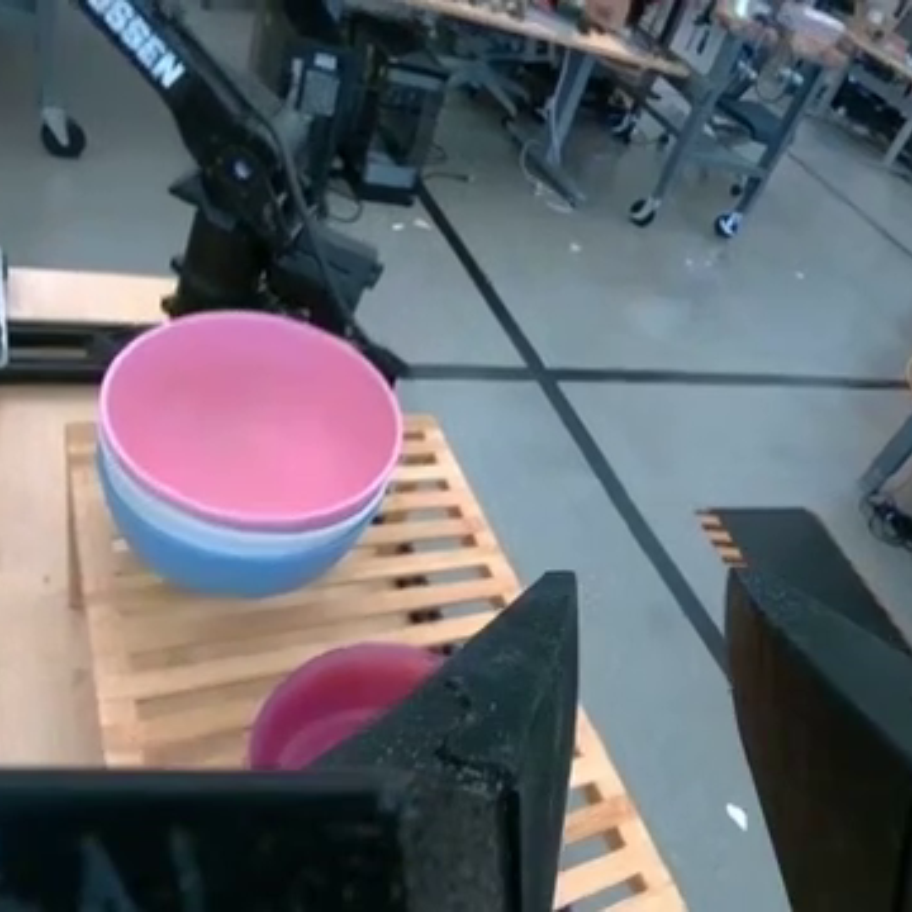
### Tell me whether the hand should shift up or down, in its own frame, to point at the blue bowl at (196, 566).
In the gripper frame, pointing straight at the blue bowl at (196, 566) requires the gripper to move down.

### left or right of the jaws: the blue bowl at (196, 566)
To grasp the blue bowl at (196, 566), the jaws have to slide left.

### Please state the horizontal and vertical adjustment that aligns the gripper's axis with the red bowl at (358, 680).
Aligning the claw with the red bowl at (358, 680) in the end effector's frame takes 11.3 centimetres left and 18.4 centimetres down.

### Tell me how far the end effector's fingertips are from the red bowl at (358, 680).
Straight-line range from the fingertips to the red bowl at (358, 680): 32.2 centimetres.

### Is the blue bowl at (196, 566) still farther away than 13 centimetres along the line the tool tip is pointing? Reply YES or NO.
YES

